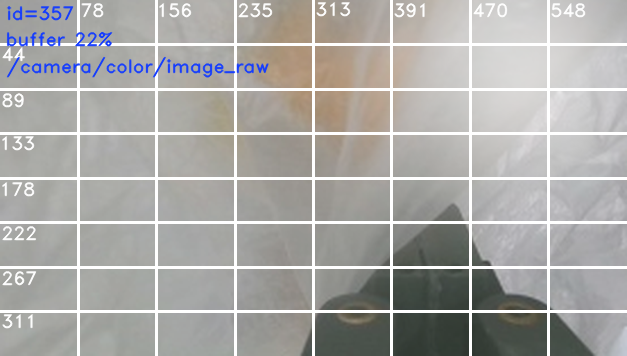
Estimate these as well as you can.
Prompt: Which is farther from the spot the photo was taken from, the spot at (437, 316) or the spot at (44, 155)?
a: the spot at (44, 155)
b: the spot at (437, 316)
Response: a

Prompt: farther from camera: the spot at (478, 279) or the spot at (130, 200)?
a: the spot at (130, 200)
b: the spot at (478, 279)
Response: a

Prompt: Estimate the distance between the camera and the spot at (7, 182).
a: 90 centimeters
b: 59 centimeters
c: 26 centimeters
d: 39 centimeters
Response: c

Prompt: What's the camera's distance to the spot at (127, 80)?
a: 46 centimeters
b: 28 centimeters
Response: b

